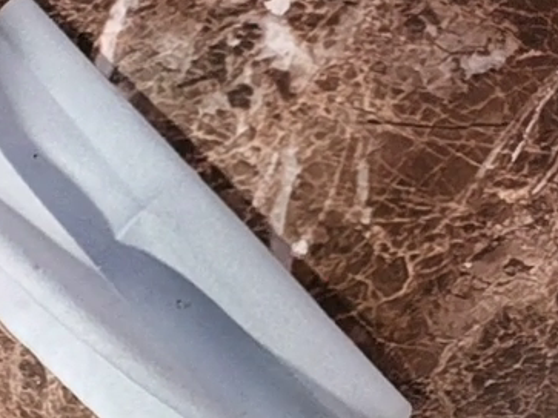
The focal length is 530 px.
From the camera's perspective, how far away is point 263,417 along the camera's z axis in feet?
0.383

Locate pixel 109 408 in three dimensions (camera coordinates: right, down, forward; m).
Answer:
(-0.044, 0.051, 0.125)

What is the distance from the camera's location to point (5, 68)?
112mm

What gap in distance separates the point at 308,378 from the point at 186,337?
29 millimetres

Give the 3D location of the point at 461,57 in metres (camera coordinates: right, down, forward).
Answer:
(0.041, -0.034, 0.111)

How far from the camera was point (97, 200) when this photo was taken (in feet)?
0.380

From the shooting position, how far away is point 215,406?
11.7cm

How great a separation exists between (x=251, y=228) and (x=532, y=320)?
0.234 ft

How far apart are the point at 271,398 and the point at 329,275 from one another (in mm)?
32

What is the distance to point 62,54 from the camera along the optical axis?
11.4 centimetres

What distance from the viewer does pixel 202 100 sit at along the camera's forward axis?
4.55 inches

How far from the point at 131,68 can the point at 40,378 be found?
0.275 ft

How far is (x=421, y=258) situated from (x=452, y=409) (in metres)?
0.040

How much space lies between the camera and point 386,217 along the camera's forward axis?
0.116m

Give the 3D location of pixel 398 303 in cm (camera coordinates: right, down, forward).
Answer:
(2.8, 2.2, 11.8)

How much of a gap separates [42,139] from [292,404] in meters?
0.085

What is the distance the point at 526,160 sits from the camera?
11.2 centimetres

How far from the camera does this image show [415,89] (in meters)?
0.112
